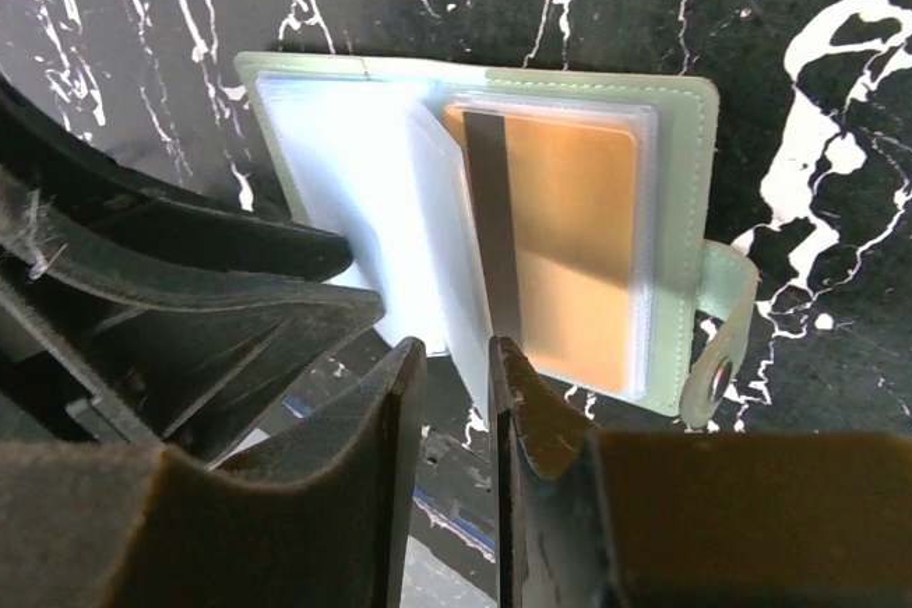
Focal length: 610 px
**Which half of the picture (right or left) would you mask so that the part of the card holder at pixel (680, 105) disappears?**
right

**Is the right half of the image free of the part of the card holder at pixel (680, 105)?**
no

